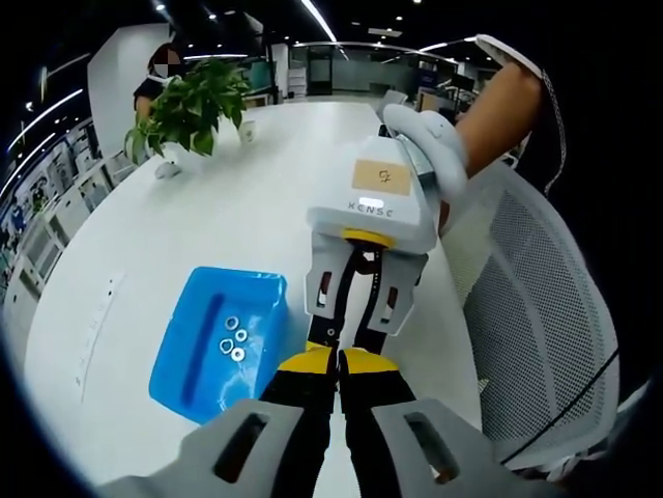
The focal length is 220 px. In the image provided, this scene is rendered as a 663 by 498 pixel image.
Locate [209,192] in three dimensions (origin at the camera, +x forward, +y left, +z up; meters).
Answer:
(0.443, 0.296, 0.136)

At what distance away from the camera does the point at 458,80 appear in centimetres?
307.9

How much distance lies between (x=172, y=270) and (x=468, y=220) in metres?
0.50

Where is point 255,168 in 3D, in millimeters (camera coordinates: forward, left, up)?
(519, 209, 213)

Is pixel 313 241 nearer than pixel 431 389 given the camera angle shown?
Yes

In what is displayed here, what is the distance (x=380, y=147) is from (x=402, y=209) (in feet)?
0.11

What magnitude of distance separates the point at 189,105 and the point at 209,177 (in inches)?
8.44

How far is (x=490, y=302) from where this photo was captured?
26.6 centimetres

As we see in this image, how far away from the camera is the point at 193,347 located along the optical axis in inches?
7.77

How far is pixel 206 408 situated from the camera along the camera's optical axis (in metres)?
0.15

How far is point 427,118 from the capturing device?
80mm

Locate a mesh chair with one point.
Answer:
(539, 312)

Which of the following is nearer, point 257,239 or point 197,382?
point 197,382

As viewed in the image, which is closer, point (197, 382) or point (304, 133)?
point (197, 382)

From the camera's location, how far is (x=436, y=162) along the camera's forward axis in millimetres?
84

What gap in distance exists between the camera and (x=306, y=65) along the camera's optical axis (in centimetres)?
452.3

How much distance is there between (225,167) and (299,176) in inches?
9.86

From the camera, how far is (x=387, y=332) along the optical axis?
14.6 cm
